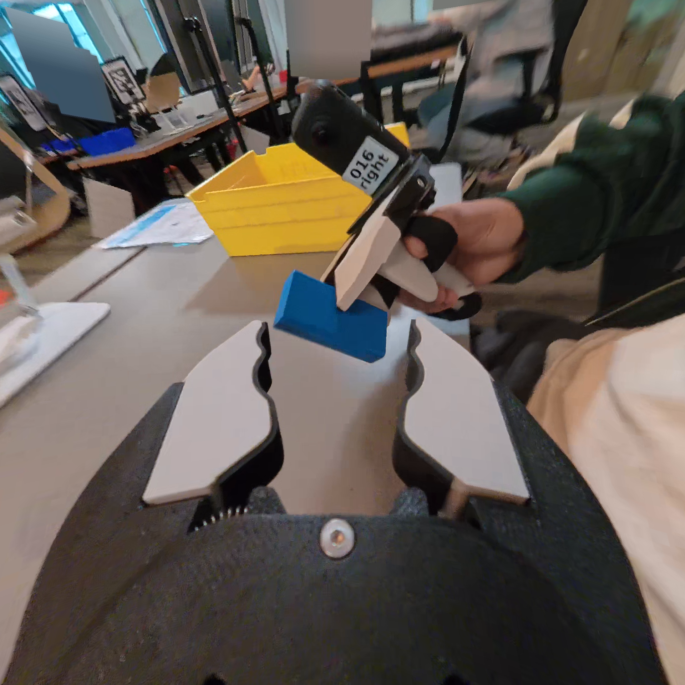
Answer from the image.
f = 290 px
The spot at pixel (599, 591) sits 5 cm from the camera.
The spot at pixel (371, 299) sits 21 cm from the camera.
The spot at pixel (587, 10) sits 265 cm from the camera.
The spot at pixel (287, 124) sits 318 cm from the camera.
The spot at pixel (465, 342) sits 26 cm from the camera.
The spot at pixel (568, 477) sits 6 cm from the camera.
